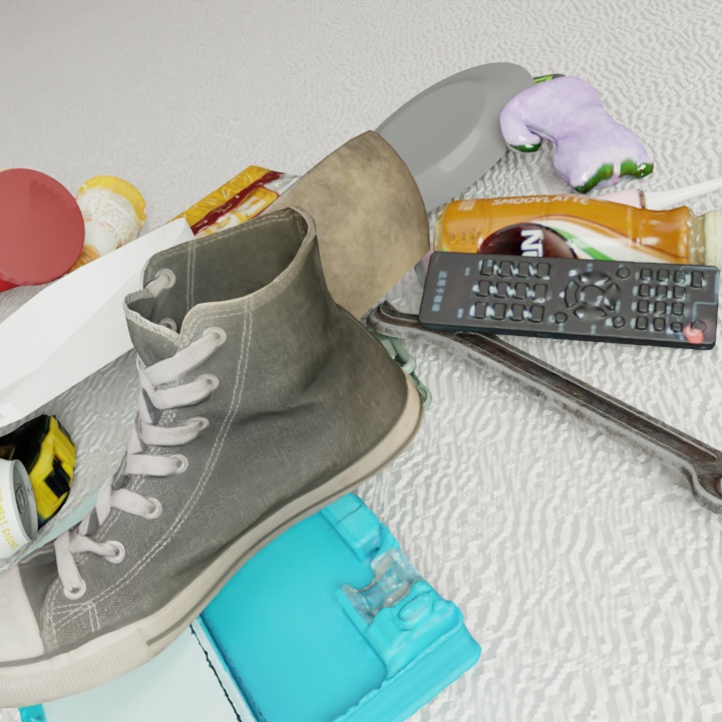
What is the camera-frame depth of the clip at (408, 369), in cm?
51.8
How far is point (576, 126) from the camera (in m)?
0.59
